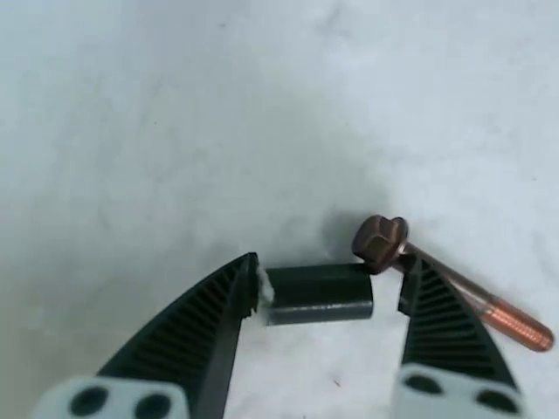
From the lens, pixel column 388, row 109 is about 5.0 inches away.
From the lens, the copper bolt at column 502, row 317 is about 4.9 inches away.
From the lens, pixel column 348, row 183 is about 5.1 inches away.
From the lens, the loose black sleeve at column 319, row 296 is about 4.8 inches away.
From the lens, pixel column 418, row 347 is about 3.5 inches away.
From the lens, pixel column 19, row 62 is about 5.0 inches away.
